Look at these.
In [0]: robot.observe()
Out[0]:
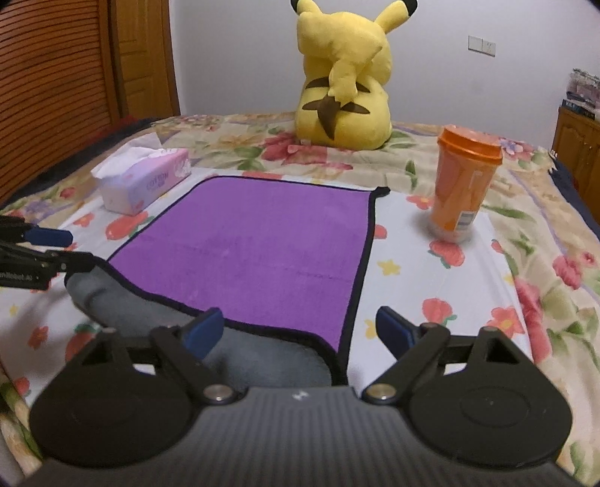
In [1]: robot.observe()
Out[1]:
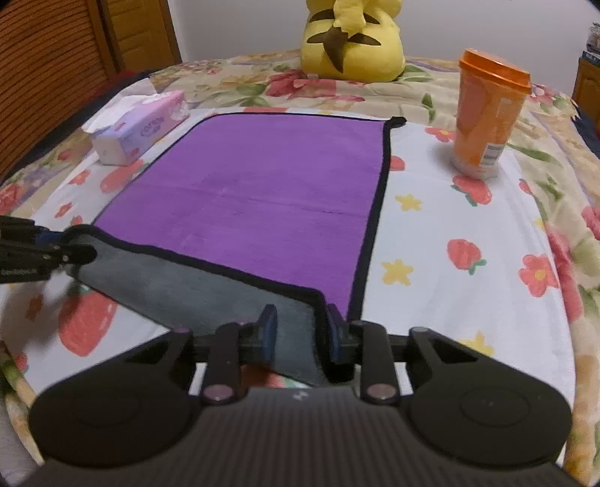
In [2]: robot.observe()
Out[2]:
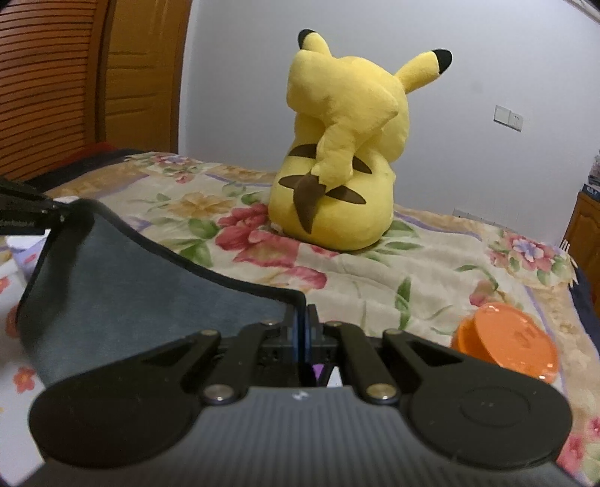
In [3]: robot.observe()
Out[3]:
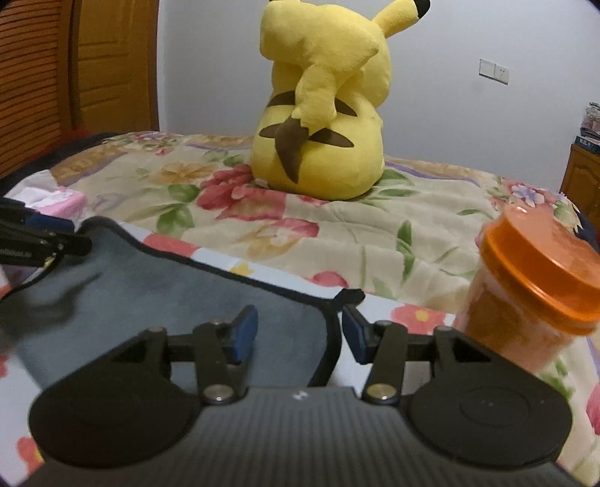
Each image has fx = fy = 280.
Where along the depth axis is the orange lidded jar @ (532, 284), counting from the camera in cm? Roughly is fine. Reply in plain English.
The z-distance from the camera to the orange lidded jar @ (532, 284) is 8 centimeters.

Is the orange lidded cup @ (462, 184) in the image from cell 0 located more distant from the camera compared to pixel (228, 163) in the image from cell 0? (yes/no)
No.

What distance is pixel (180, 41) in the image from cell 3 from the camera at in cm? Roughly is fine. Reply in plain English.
As far as I can tell, pixel (180, 41) in the image from cell 3 is 125 centimeters from the camera.

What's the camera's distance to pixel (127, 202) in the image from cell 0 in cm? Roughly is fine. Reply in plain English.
The camera is separated from pixel (127, 202) in the image from cell 0 by 36 centimeters.

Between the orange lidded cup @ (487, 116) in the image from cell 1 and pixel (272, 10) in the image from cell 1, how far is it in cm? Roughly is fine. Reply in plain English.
The distance separating pixel (272, 10) in the image from cell 1 and the orange lidded cup @ (487, 116) in the image from cell 1 is roughly 159 centimeters.

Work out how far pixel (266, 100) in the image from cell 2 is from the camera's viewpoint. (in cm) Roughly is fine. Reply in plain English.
The z-distance from the camera to pixel (266, 100) in the image from cell 2 is 142 centimeters.

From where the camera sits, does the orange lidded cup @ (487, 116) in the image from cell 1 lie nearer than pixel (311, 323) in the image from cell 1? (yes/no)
No.

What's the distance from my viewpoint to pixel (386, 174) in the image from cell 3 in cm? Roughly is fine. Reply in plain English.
From where the picture was taken, pixel (386, 174) in the image from cell 3 is about 57 centimeters away.

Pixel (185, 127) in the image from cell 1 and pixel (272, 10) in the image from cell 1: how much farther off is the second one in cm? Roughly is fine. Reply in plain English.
The depth of pixel (272, 10) in the image from cell 1 minus the depth of pixel (185, 127) in the image from cell 1 comes out to 76 centimeters.

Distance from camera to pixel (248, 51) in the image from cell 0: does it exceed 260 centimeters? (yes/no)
No.

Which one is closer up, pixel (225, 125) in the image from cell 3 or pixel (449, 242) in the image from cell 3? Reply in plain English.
Checking pixel (225, 125) in the image from cell 3 against pixel (449, 242) in the image from cell 3, the one with less depth is pixel (449, 242) in the image from cell 3.

